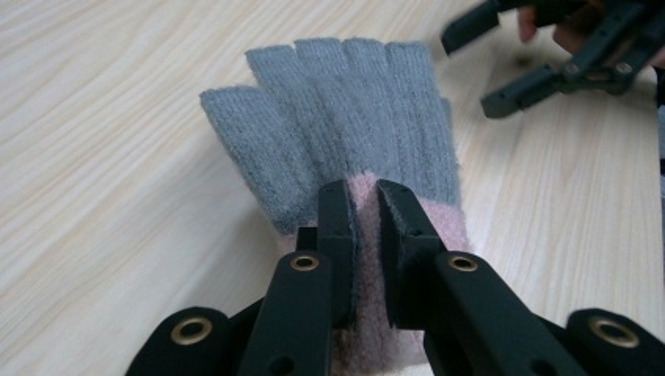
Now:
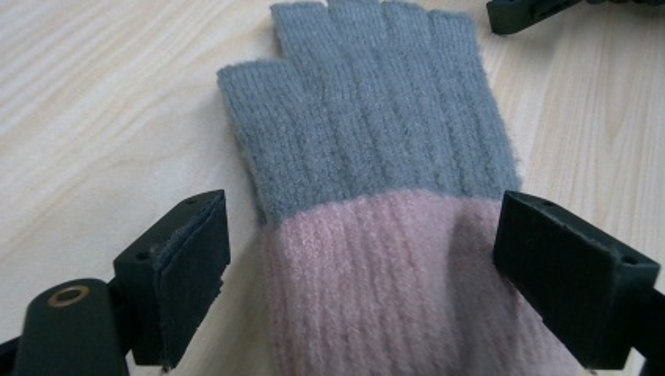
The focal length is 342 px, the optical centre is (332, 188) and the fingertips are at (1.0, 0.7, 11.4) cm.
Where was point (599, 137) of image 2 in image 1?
[555, 179]
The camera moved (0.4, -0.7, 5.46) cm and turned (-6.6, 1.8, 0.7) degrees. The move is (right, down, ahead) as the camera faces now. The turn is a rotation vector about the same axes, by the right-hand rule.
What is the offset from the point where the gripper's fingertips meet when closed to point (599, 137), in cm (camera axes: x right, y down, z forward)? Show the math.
Same point in image 1: (555, 179)
Lens distortion: small
Corrected for the turn = (555, 179) rotated by (6.6, -1.8, -0.7) degrees = (542, 137)
Disparity in x = 542 − 599 = -57 px
Pixels from centre = 542 − 332 = 210 px
Depth = (focal length × move right − pixels from centre × move ahead) ÷ disparity = (342 × 0.4 − 210 × 5.46) ÷ (-57) = (136.8 − 1146.6) ÷ (-57) = -1009.8 ÷ (-57) = 17.7 cm
Right of the camera ≈ 14.0 cm
Down from the camera ≈ -2.7 cm
Offset = (right, down, depth) − fingertips = (14.0, -2.7, 17.7) − (1.0, 0.7, 11.4) = (13.0, -3.4, 6.3) cm
Would closing now pinch that exact spot? no
